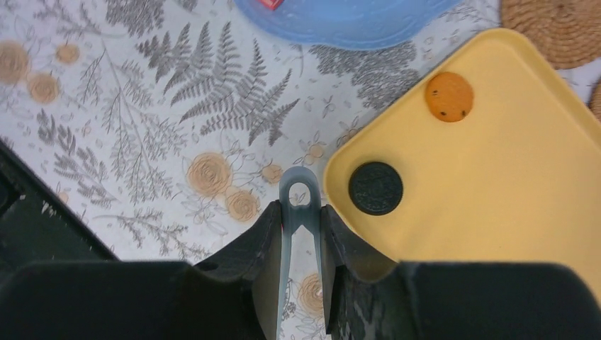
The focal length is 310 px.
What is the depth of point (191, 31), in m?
0.280
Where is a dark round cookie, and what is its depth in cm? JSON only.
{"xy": [374, 183], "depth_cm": 25.9}
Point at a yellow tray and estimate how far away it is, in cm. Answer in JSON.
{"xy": [500, 169], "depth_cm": 27.0}
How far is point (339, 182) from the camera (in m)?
0.270
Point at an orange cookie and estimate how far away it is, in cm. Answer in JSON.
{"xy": [449, 92], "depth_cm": 26.6}
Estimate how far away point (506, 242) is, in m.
0.269
